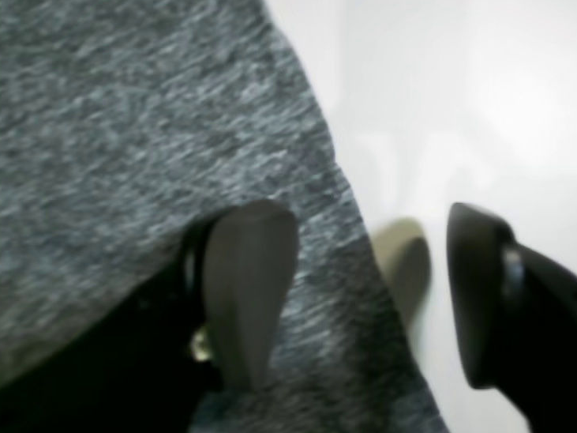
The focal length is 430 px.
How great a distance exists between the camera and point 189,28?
127 millimetres

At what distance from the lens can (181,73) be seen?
0.417ft

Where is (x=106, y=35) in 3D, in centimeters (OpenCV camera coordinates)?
(-4.8, -4.9, 12.8)

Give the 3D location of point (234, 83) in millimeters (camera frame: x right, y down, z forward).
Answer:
(-14, -37, 126)

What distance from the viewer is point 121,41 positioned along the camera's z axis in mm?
128

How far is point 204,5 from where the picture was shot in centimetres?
12.6

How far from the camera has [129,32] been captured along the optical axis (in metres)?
0.128

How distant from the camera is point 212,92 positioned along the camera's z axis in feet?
0.415

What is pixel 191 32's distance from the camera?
0.127m

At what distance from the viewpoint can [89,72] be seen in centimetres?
12.8

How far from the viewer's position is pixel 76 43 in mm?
128
